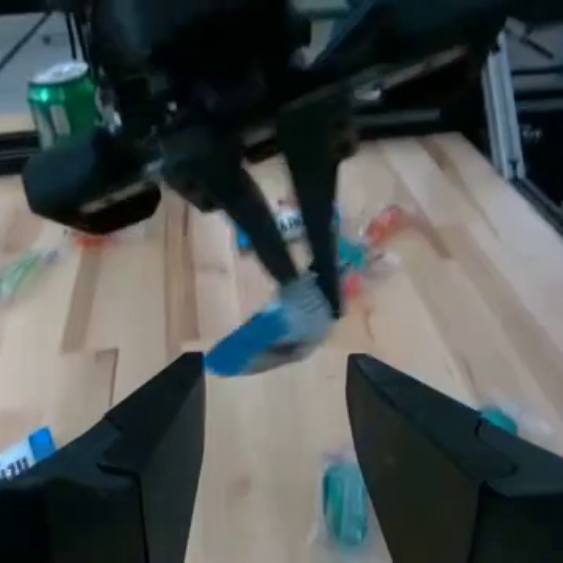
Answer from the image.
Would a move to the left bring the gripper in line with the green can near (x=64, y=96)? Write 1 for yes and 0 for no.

1

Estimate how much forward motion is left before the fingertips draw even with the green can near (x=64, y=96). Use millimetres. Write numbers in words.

Three hundred sixty-one millimetres

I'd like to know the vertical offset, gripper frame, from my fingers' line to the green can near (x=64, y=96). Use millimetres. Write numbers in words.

Up: sixty-one millimetres

